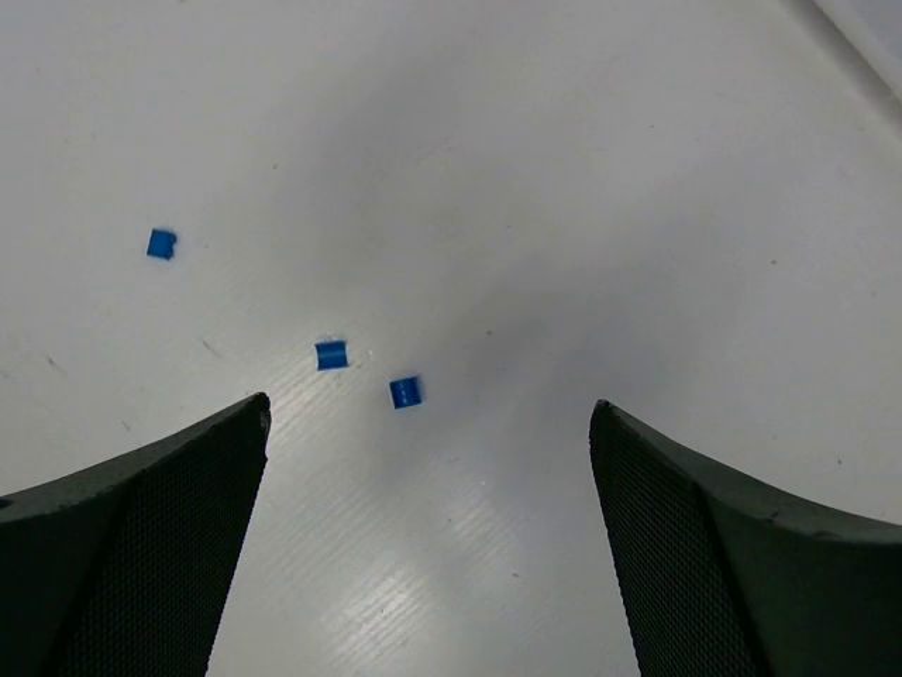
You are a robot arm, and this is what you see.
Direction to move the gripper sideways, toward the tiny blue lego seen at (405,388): left.
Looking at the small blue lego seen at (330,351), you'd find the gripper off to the right in this shot.
